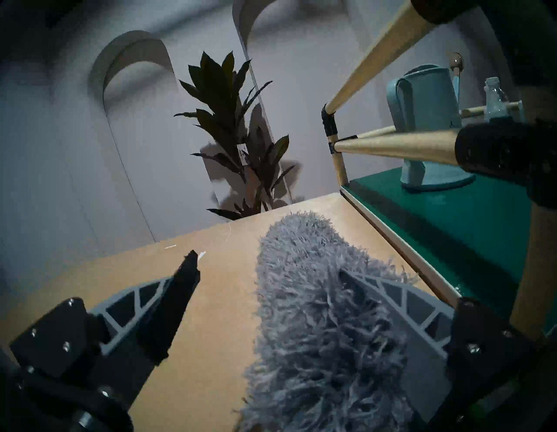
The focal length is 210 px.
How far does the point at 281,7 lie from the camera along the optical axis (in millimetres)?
1284

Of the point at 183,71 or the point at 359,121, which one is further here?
the point at 359,121

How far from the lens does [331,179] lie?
1.598 meters

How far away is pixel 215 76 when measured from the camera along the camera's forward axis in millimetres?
1008

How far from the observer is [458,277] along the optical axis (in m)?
0.153

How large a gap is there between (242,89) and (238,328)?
1.422 m

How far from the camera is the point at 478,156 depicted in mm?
95

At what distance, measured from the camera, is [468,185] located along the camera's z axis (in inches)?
12.37

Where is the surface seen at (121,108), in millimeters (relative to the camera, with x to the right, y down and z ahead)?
(-1263, -885, 1556)

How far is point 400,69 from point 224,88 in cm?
112.1

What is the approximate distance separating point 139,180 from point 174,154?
422 mm

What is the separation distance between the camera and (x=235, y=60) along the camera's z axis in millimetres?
1246

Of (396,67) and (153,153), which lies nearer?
(396,67)

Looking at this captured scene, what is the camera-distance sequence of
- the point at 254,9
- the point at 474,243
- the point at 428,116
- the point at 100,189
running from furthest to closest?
the point at 100,189 → the point at 254,9 → the point at 428,116 → the point at 474,243

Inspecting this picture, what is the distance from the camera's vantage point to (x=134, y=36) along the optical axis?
4.193ft

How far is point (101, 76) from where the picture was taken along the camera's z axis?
144.1 centimetres

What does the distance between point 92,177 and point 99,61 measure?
3.111 feet

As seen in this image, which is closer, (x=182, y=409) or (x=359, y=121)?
(x=182, y=409)

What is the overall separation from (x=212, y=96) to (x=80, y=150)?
4.388 feet

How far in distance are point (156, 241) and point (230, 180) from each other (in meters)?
0.994

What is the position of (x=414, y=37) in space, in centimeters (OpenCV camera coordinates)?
(10.3, -13.0, 12.2)

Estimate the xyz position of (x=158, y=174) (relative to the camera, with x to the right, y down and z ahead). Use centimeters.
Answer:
(-95.8, -33.0, 168.9)

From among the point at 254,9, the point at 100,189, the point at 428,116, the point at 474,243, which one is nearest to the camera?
the point at 474,243
